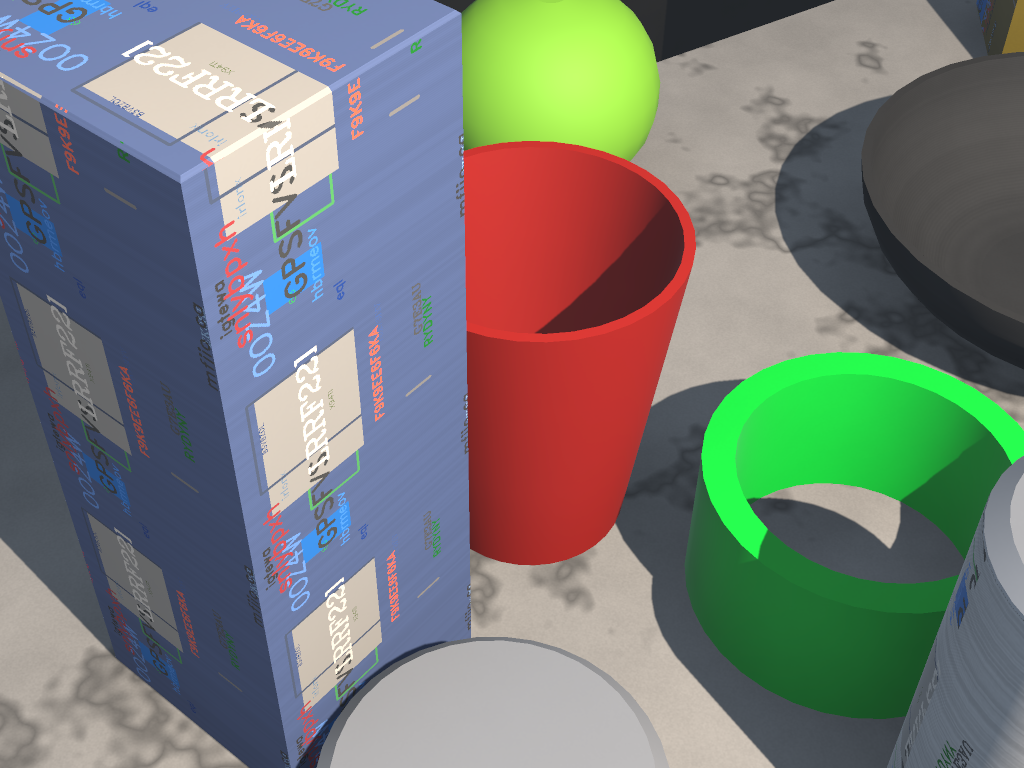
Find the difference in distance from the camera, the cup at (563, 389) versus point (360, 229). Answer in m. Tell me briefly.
About 0.087 m further away.

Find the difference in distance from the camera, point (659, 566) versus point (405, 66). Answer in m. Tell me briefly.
About 0.165 m further away.

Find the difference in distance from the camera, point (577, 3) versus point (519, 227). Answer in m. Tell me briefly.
About 0.091 m further away.

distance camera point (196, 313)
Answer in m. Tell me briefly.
Approximately 0.248 m.

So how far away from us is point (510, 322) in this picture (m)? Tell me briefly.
About 0.435 m.

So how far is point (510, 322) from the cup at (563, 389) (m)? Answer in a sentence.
I get 0.081 m.

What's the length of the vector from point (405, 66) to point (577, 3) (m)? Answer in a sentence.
They're about 0.263 m apart.

